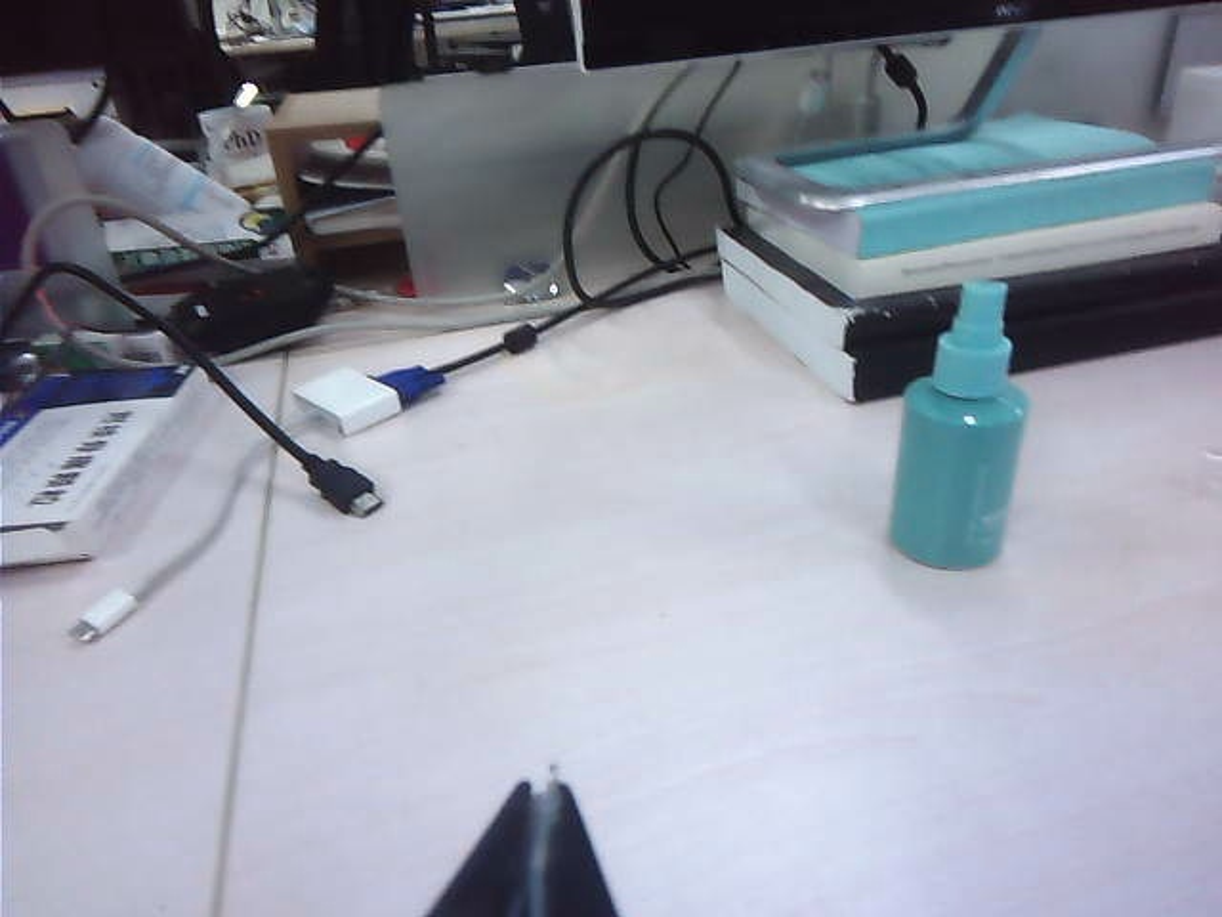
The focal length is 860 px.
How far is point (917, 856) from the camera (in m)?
0.251
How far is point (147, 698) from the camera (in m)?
0.328
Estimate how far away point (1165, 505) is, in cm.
39.2
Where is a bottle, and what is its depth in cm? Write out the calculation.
Pixel: (965, 411)
Edges: (935, 566), (988, 281)
Span in the image = √((988 - 935)² + (566 - 281)²) = 290 px
True span ≈ 11.7 cm
Depth = focal length × true span / span in the image = 860 × 11.7 / 290 = 34.7 cm
